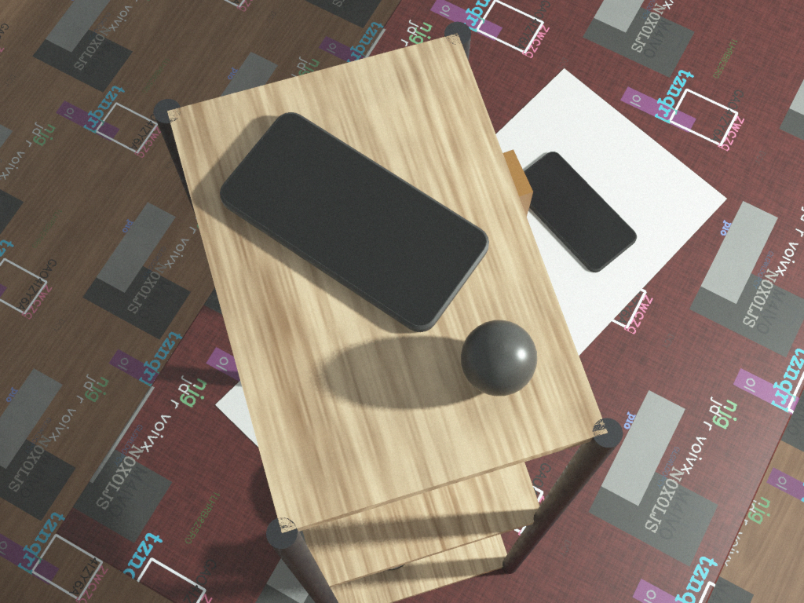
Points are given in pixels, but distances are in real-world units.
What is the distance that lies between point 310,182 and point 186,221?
1.596 metres

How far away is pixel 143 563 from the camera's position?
4.104 feet

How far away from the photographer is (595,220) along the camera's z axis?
54.17 inches

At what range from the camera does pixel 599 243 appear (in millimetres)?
1366

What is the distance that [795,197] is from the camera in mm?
1397

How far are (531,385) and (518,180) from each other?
67.4 cm

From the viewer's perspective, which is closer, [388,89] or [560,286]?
[388,89]

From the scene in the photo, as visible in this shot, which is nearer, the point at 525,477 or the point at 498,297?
the point at 498,297

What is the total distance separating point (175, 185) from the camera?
227.9 centimetres

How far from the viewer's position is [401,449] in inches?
25.75

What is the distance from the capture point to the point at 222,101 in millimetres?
728

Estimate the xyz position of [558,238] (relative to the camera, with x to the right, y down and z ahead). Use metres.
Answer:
(0.186, -0.075, 1.375)

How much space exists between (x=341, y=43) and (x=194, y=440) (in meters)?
1.293

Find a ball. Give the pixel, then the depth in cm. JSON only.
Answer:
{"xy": [498, 358], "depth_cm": 62.8}

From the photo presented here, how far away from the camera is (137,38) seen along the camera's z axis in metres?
2.390

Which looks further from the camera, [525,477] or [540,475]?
[540,475]

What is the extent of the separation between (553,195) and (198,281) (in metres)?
1.006

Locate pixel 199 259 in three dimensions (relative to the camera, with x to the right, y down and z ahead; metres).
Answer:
(-0.389, -0.081, 2.227)
